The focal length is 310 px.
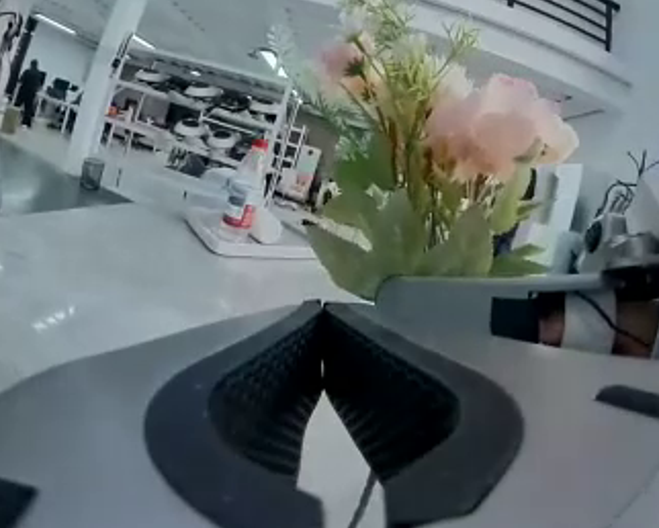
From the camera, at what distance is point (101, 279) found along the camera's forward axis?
0.38m

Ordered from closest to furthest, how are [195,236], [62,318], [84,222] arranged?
[62,318]
[84,222]
[195,236]

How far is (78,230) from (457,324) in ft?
1.98

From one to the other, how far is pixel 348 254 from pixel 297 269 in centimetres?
53.2

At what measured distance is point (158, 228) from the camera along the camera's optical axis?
0.62 m

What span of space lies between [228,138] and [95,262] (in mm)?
2685

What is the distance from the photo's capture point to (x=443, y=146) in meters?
0.14

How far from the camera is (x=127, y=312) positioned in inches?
13.94

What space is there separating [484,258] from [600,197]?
3.62m

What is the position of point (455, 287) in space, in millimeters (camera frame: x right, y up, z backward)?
(52, -12, -130)

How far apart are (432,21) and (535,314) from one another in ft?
9.67

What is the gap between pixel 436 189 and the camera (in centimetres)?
15.8

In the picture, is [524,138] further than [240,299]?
No

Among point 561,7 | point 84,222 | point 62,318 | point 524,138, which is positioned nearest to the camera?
point 524,138

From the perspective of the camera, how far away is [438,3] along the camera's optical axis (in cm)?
193.5

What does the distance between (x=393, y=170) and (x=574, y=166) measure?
11.738 ft

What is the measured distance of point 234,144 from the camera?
2717mm

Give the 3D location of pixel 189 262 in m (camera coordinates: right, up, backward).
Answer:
(-0.249, -0.008, -0.538)

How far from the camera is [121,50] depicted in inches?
89.08

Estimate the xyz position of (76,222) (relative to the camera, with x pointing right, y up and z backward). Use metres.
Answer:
(-0.474, 0.046, -0.488)

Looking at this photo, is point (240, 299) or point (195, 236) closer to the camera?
point (240, 299)

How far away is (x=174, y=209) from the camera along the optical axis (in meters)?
0.76

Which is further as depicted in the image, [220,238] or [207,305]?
[220,238]
